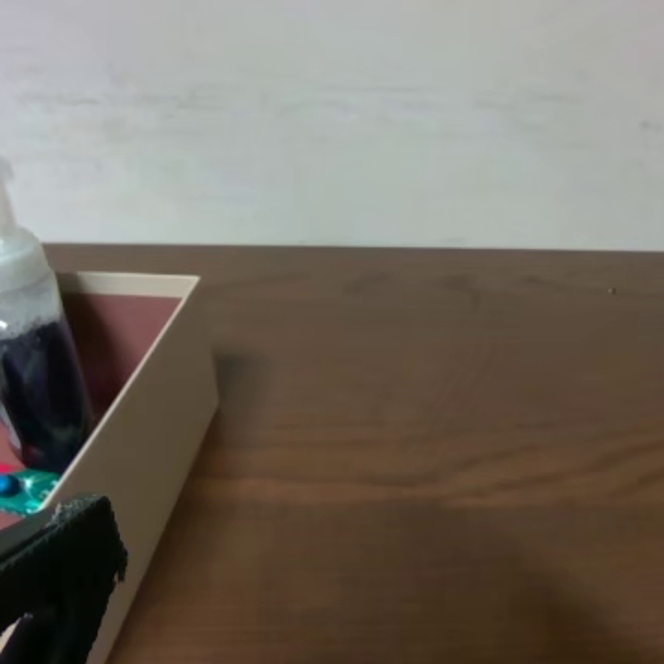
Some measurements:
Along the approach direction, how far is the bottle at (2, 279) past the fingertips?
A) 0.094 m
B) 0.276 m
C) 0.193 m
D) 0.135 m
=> C)
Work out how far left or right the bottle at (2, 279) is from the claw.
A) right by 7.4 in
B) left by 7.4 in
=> B)
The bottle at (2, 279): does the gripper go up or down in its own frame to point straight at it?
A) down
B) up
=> A)
